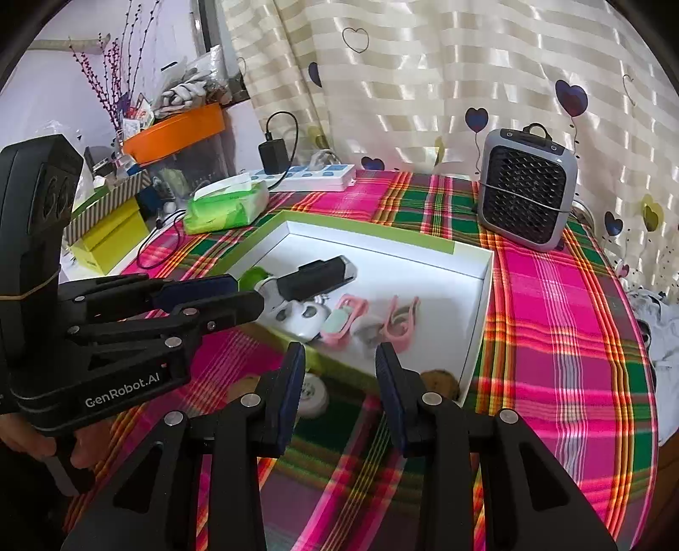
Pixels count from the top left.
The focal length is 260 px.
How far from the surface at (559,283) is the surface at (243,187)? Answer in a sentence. The segment joining the surface at (243,187) and the surface at (559,283) has a length of 17.3 in.
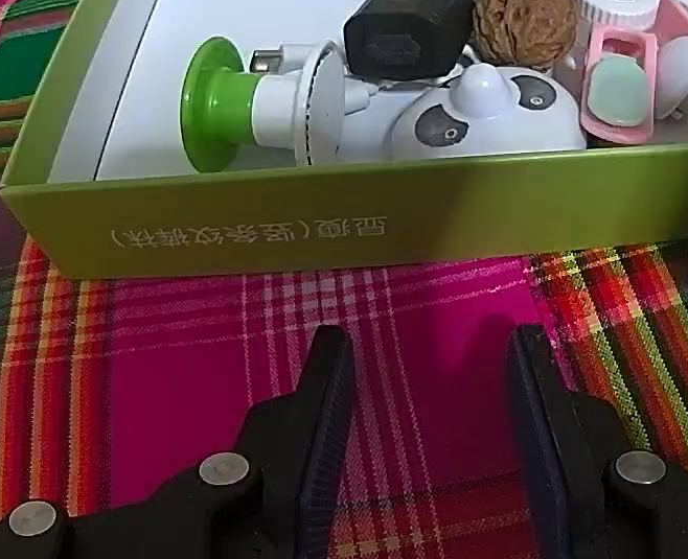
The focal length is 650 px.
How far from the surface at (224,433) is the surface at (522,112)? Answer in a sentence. The segment joining the surface at (522,112) and the surface at (224,433) has a length of 3.7 in.
